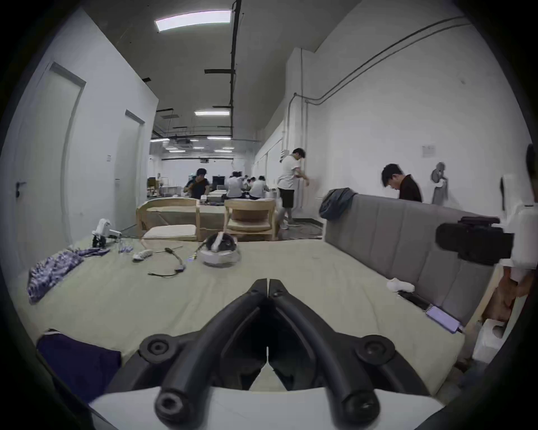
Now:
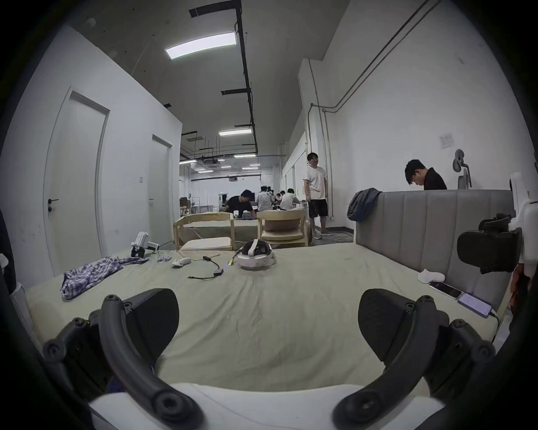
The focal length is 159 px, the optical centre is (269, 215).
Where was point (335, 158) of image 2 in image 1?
[310, 150]
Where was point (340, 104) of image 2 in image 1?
[324, 97]
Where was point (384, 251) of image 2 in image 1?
[353, 253]
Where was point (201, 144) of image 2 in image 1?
[176, 122]
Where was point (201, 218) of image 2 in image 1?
[167, 202]
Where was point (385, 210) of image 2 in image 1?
[359, 212]
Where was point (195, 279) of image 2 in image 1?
[155, 276]
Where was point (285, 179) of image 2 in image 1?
[257, 166]
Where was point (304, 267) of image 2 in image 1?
[270, 266]
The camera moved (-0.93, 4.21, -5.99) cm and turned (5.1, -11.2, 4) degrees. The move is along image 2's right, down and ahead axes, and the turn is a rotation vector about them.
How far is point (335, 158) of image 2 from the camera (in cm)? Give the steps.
Same point in image 1: (310, 150)
Lens distortion: too large to triangulate
Depth by eye: about 371.1 cm
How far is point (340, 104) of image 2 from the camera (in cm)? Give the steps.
Same point in image 1: (324, 97)
Lens distortion: too large to triangulate
Depth by eye: about 313.1 cm
